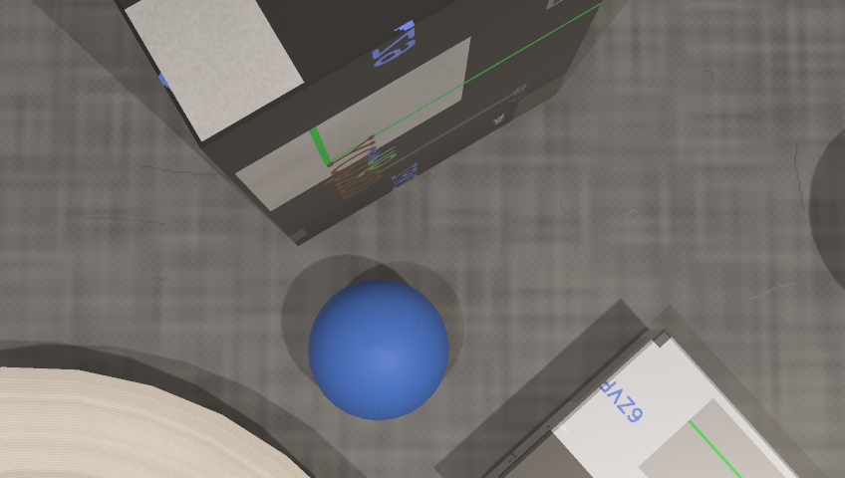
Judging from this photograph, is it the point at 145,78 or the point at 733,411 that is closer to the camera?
the point at 733,411

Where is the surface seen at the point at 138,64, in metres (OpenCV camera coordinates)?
(-0.087, -0.053, 0.389)

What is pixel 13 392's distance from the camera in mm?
356

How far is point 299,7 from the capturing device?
0.215 meters

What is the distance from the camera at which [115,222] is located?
0.384m

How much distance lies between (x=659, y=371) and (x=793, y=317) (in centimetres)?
5.7

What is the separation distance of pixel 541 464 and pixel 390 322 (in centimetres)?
5.7

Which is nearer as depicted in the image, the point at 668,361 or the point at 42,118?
the point at 668,361

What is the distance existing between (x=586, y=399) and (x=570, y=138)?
0.272 feet

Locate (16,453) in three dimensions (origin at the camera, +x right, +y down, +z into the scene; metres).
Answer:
(-0.115, 0.061, 0.363)

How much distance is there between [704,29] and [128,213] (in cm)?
18.4

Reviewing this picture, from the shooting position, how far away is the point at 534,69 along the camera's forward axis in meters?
0.323

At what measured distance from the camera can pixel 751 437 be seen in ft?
1.146

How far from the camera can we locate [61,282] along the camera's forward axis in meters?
0.382

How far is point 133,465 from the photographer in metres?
0.362

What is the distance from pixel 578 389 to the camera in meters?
0.379

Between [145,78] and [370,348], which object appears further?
[145,78]
